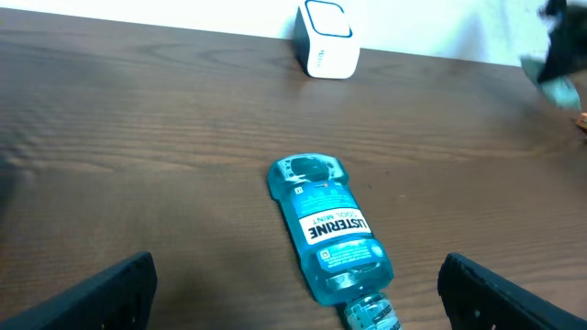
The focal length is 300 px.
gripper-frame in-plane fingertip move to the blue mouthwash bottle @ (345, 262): Right 1.4 inches and down 3.3 inches
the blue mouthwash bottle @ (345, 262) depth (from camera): 8.3 inches
